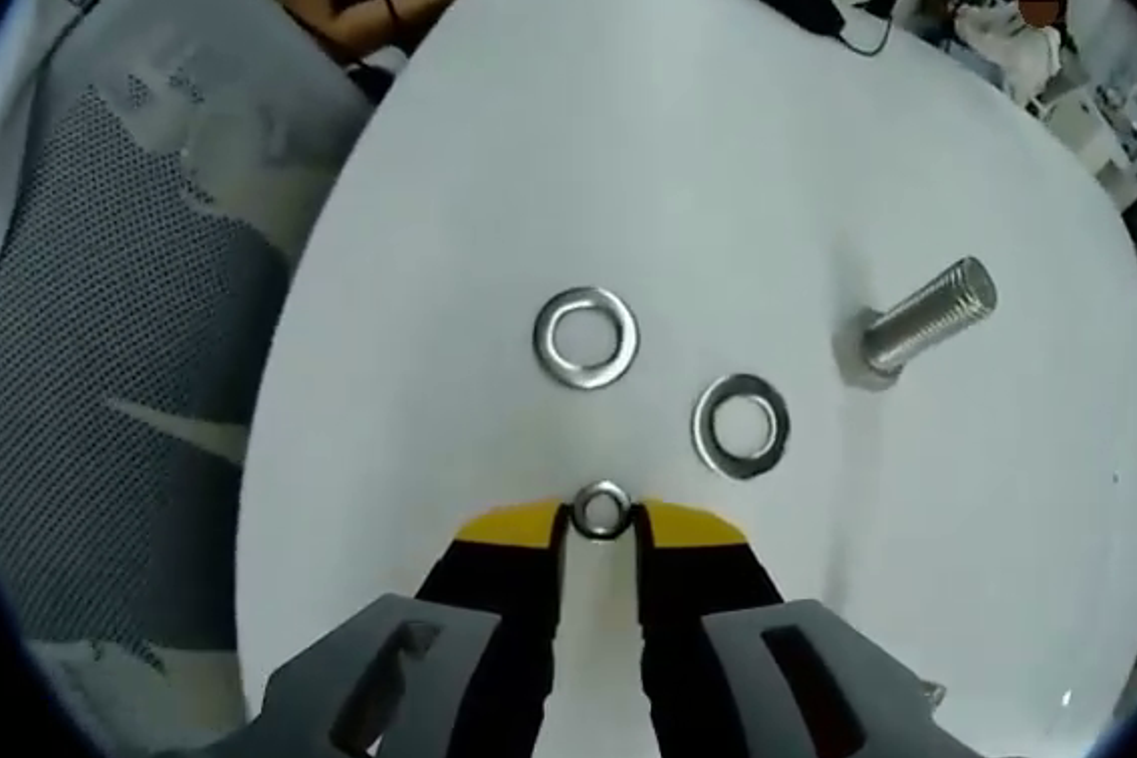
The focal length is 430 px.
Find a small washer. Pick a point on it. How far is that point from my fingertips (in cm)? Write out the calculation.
Where the fingertips would meet: at (594, 511), depth ~ 12.5 cm
Small washer: at (587, 298), depth ~ 15.1 cm
Ahead = object depth - fingertip depth = 15.1 - 12.5 = 2.6 cm
Right of the fingertips ~ -0.2 cm
Down from the fingertips ~ -6.8 cm
Distance = sqrt(ahead**2 + right**2 + down**2) = sqrt(2.6**2 + (-0.2)**2 + (-6.8)**2) = 7.3 cm
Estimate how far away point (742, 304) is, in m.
0.15
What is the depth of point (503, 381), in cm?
13.9
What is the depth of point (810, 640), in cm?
4.5
